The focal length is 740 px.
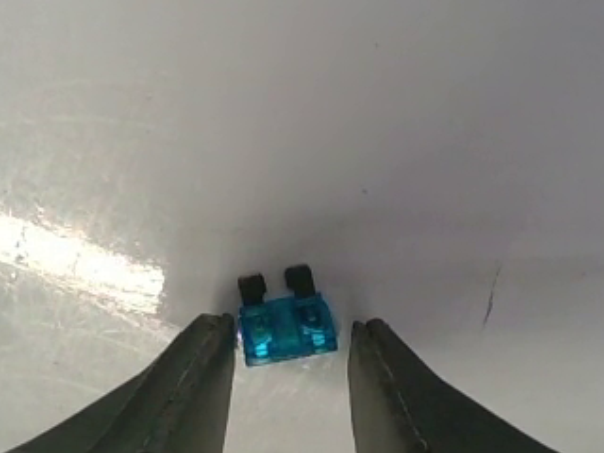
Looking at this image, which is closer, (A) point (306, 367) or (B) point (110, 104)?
(B) point (110, 104)

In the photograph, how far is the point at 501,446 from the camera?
3.21 inches

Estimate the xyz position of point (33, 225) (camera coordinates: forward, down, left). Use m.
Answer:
(0.145, 0.000, 0.053)

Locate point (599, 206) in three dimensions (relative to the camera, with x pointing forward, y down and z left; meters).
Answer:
(0.144, -0.004, -0.058)

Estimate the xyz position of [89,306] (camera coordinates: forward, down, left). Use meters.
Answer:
(0.152, 0.017, 0.044)

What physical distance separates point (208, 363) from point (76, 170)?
0.05m

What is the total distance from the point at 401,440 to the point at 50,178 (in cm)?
8.9

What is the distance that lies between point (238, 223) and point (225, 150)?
0.050ft

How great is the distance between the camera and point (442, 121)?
137 mm

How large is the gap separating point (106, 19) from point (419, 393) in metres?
0.08

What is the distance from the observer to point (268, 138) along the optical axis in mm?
138

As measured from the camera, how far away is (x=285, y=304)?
149mm

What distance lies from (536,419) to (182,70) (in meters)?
0.11

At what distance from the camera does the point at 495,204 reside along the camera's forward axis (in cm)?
14.3

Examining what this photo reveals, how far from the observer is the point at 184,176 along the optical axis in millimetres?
141

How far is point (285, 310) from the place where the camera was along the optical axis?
14.8 cm

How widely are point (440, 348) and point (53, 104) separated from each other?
3.59 inches

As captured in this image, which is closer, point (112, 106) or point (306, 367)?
point (112, 106)

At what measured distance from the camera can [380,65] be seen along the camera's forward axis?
0.13m

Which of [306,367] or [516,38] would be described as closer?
[516,38]

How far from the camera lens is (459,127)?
137 millimetres
